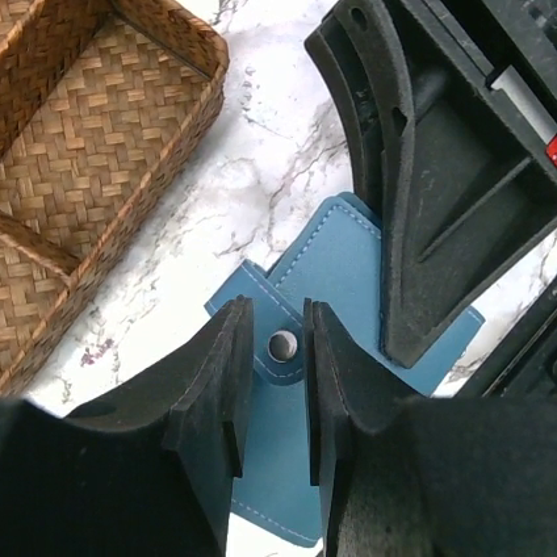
Find the left/right offset of the wallet at (330, 267) relative to the tips of the gripper. Tell me briefly.
0.6 in to the right, roughly.
Are my fingertips within 7 in of the tray at (50, 89)? (yes/no)
no
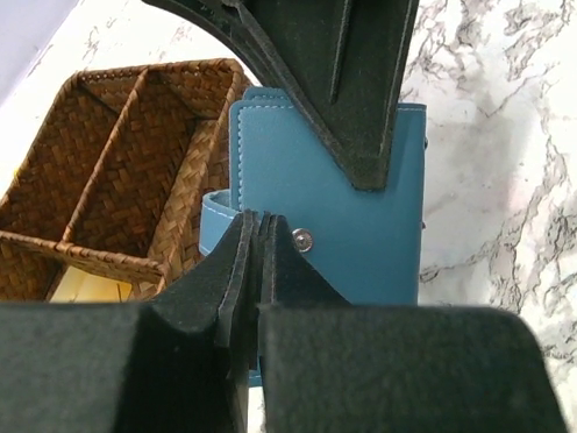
Find the left/right offset of the wallet at (361, 238) relative to the tips of the gripper. Tell me briefly.
1.4 in to the right, roughly.
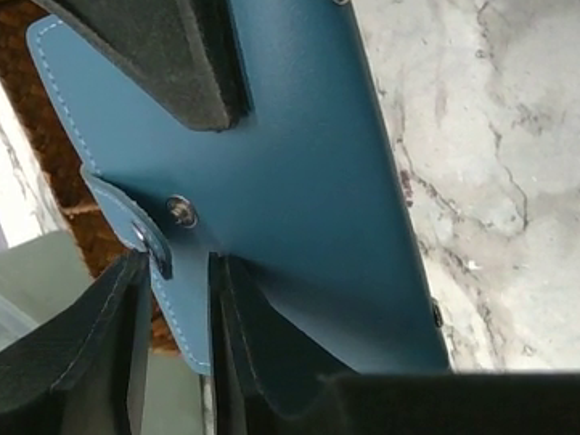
Find the left/right offset of the teal-blue wallet at (291, 191) relative to the tips of the gripper. Tell me briefly.
0.9 in to the right, roughly.
